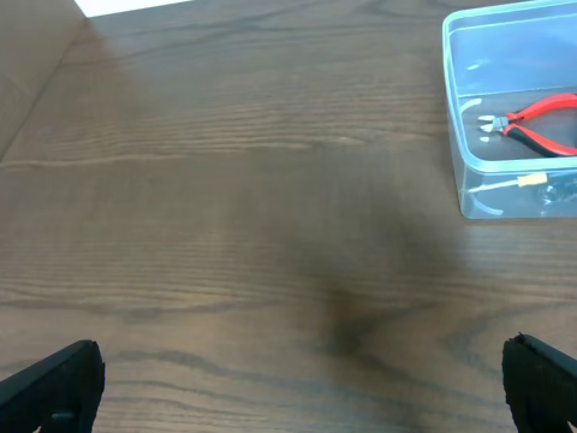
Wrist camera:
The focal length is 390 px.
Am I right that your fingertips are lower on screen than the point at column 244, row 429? no
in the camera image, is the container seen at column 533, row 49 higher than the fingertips yes
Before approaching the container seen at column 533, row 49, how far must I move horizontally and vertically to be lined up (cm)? right by 21.9, then up by 5.2
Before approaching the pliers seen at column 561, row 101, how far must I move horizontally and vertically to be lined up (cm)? right by 25.1, then up by 0.4
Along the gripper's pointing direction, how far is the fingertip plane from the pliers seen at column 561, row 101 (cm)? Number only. 33.7
